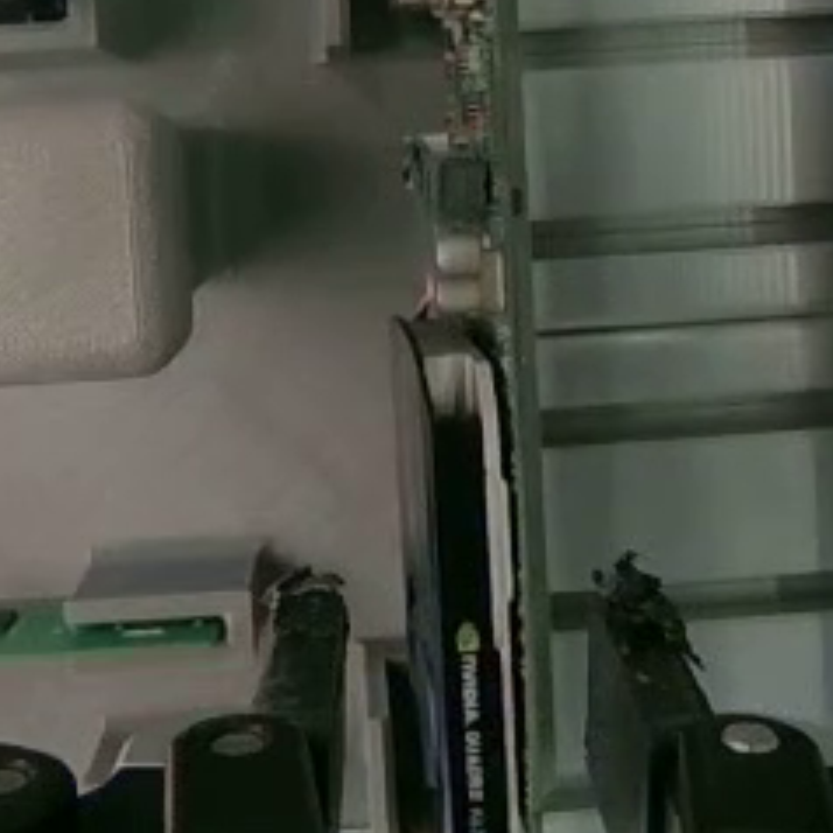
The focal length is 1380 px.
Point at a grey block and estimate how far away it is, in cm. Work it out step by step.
Pixel: (43, 250)
Edge pixels: (32, 102), (52, 378)
Span in pixels = √((52 − 32)² + (378 − 102)²) = 277 px
True span ≈ 2.8 cm
Depth = focal length × true span / span in pixels = 1380 × 2.8 / 277 = 13.9 cm
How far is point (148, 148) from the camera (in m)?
0.141
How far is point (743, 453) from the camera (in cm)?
29.2
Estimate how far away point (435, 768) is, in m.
0.216
